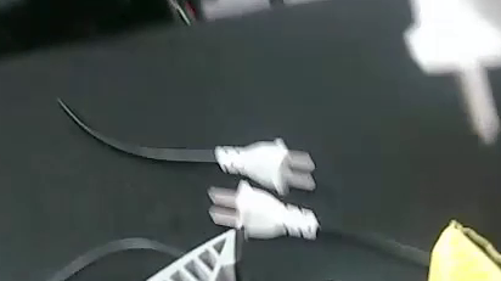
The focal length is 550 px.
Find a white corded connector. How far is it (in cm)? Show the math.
Pixel: (276, 167)
Edges: (228, 173), (312, 162)
Size in the image = √((312 − 228)² + (173 − 162)²) = 85 px
Physical size ≈ 5.1 cm
Depth = focal length × physical size ÷ size in the image = 550 × 5.1 ÷ 85 = 33.0 cm
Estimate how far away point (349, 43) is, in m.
0.441
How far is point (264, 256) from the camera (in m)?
0.274
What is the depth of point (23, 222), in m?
0.293
